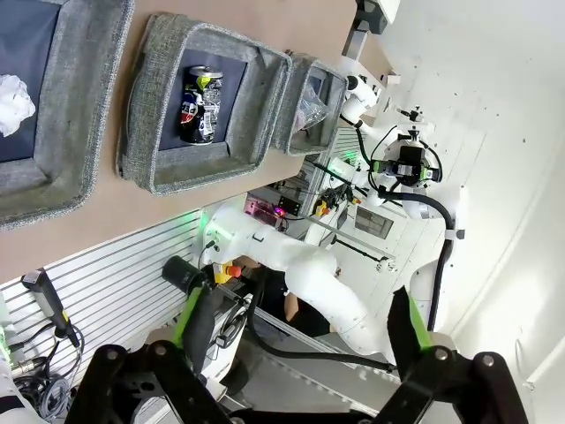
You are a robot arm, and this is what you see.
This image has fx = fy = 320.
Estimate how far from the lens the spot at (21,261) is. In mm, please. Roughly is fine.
293 millimetres
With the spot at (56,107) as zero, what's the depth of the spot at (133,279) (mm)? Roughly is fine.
482 millimetres
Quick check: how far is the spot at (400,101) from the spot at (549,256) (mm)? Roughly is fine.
2127 millimetres
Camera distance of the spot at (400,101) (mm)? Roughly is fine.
3073 millimetres
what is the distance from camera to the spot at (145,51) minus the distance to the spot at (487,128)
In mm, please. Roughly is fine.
-2400 millimetres
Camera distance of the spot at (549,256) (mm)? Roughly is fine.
2074 millimetres
